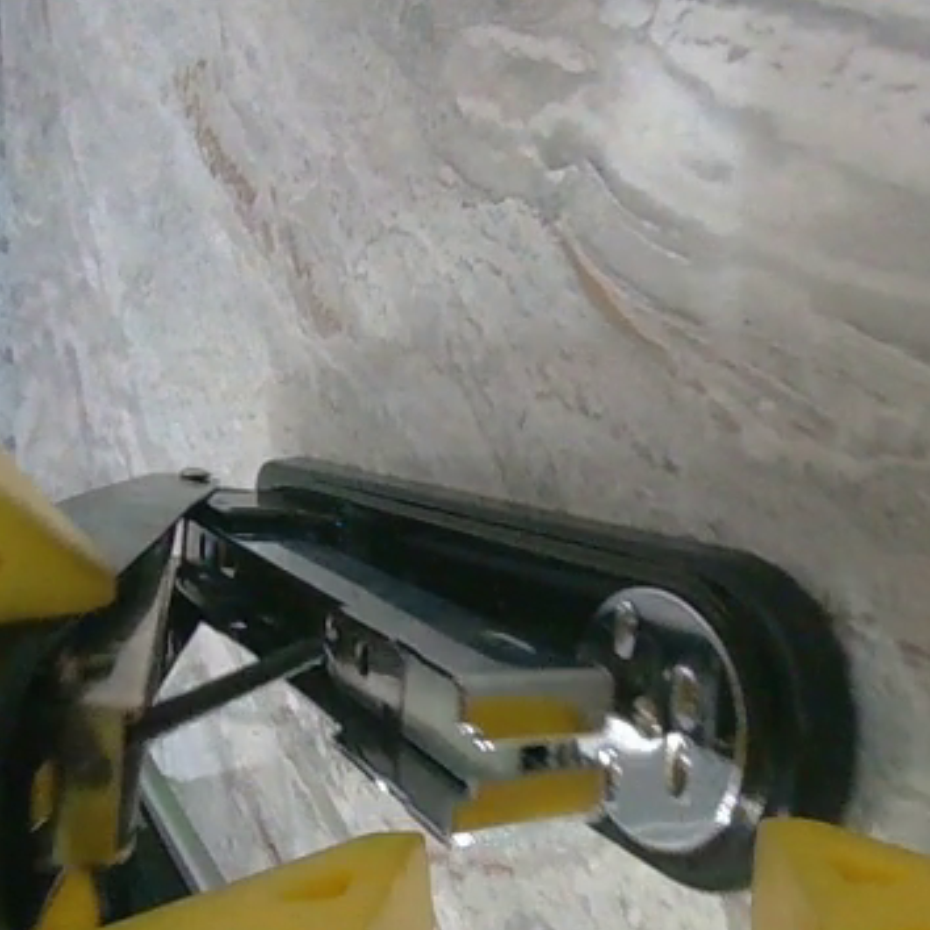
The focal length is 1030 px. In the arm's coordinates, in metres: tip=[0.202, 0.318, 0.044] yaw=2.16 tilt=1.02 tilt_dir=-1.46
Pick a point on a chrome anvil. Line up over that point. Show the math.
Chrome anvil: pixel (663, 713)
Spot straight below the gripper: (728, 834)
Gap right in the image ≈ -0.010 m
Gap up in the image ≈ 0.010 m
Image right, in the arm's axes = (cos(yaw), sin(yaw)) = (cos(2.16), sin(2.16)) = (-0.556, 0.831)
Image up, in the arm's axes = (-sin(yaw), cos(yaw)) = (-0.831, -0.556)
Move = gap right · image right + gap up · image up = -0.010 · (-0.556, 0.831) + 0.010 · (-0.831, -0.556) = (-0.003, -0.014) m
New position = tip + move = (0.202, 0.318) + (-0.003, -0.014) = (0.199, 0.304) m
Distance to move = √((-0.003)² + (-0.014)²) = 0.014 m
Already lined up (within 0.02 m)? 0.014 < 0.02, so yes
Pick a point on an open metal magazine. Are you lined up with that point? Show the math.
Open metal magazine: pixel (450, 702)
Spot straight below the gripper: (728, 834)
Gap right in the image ≈ -0.022 m
Gap up in the image ≈ 0.011 m
Image right, in the arm's axes = (cos(yaw), sin(yaw)) = (cos(2.16), sin(2.16)) = (-0.556, 0.831)
Image up, in the arm's axes = (-sin(yaw), cos(yaw)) = (-0.831, -0.556)
Move = gap right · image right + gap up · image up = -0.022 · (-0.556, 0.831) + 0.011 · (-0.831, -0.556) = (0.003, -0.024) m
New position = tip + move = (0.202, 0.318) + (0.003, -0.024) = (0.205, 0.294) m
Distance to move = √(0.003² + (-0.024)²) = 0.024 m
Lined up (within 0.02 m)? 0.024 ≥ 0.02, so no
